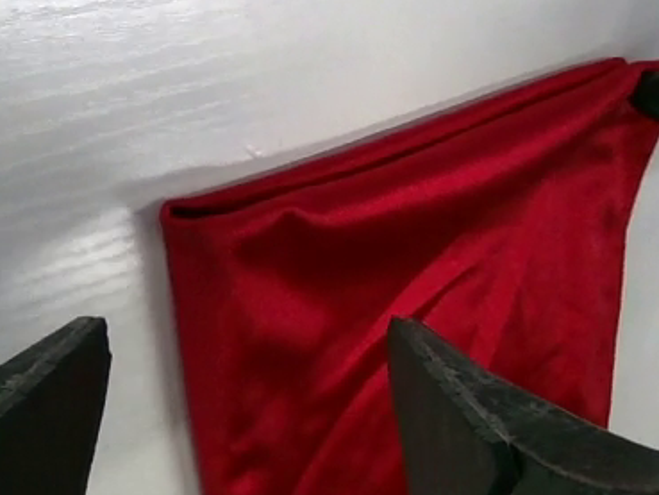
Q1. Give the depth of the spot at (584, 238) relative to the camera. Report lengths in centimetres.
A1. 32.6 centimetres.

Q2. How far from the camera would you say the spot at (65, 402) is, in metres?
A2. The depth is 0.128 metres.

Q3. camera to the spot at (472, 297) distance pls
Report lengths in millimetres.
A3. The camera is 283 millimetres from the spot at (472, 297).

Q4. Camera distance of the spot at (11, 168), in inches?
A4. It's 6.0 inches away.

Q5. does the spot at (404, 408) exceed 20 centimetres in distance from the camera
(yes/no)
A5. No

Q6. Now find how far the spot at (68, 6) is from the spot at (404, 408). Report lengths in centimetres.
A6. 11.9 centimetres

